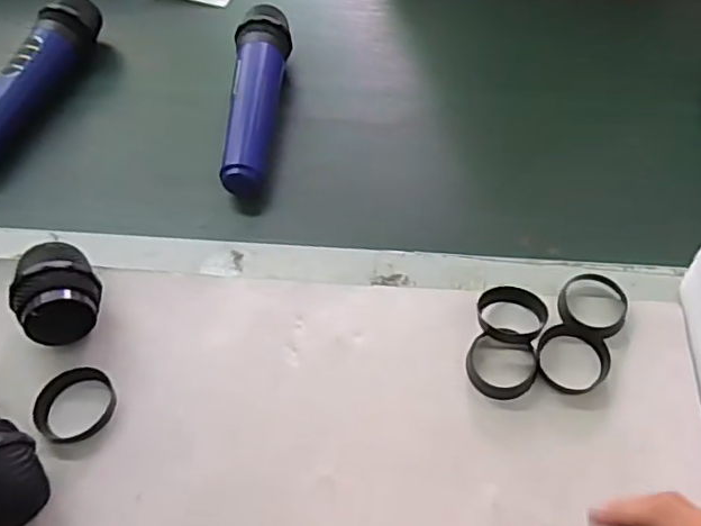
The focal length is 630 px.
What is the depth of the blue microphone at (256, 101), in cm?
52.7
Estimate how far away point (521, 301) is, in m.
0.392
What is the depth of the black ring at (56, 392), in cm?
37.2
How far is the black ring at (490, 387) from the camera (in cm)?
38.0
